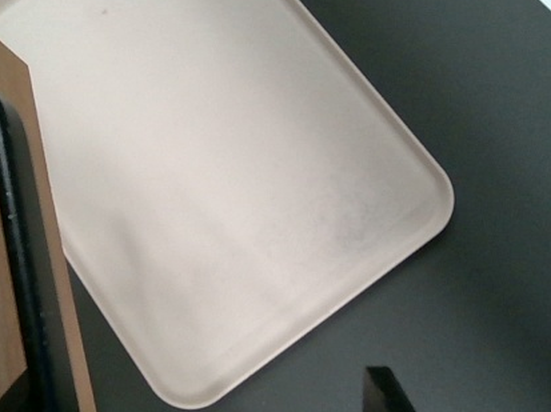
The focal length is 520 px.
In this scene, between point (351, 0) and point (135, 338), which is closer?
point (135, 338)

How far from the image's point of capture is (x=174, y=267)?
401 millimetres

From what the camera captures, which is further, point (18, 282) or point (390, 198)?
point (390, 198)

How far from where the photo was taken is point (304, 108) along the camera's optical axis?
417mm

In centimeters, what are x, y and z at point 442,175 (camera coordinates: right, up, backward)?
(12.6, 2.4, -40.0)

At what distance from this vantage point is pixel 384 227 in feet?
1.32

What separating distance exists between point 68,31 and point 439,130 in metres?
0.32

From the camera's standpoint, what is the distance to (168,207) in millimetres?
407

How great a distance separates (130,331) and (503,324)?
28.1 cm

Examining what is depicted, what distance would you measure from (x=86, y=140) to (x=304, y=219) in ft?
0.63

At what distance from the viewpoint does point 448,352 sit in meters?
0.39

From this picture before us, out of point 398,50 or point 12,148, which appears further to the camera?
point 398,50

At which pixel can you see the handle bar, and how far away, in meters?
(26, 278), 0.129 meters

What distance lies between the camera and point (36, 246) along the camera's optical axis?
0.14 metres

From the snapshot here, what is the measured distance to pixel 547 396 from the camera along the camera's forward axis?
382mm

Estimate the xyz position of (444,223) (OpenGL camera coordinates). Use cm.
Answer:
(12.7, -1.3, -39.8)

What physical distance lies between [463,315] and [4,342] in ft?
1.05

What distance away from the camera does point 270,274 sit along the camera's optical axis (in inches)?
15.71
